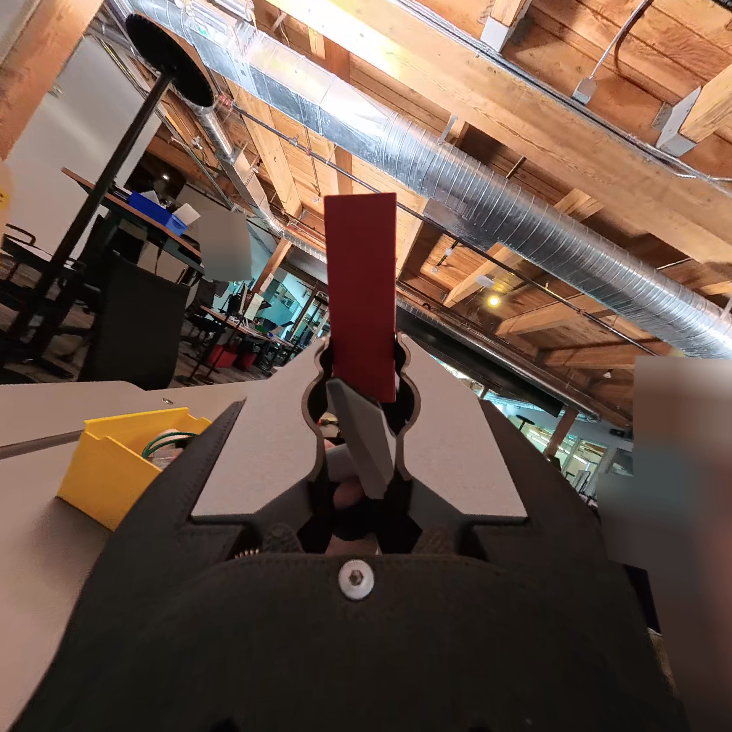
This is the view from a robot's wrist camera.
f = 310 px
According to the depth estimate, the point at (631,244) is 3.0 metres from the camera.
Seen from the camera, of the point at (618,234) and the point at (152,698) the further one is the point at (618,234).
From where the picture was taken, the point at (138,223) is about 2.1 metres away.
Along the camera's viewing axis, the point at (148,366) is 1.1 metres out.
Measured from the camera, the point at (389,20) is 1.9 metres away.
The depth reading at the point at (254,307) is 3.7 metres.
